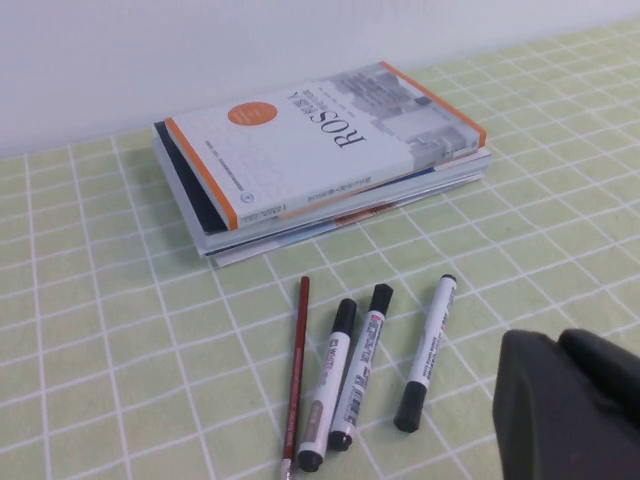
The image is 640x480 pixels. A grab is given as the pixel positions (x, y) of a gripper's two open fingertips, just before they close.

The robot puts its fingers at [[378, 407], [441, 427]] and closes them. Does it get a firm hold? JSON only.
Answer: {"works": true}

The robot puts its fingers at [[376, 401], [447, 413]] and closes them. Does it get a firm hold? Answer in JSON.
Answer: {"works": true}

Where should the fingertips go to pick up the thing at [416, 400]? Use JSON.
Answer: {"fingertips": [[393, 372], [446, 385]]}

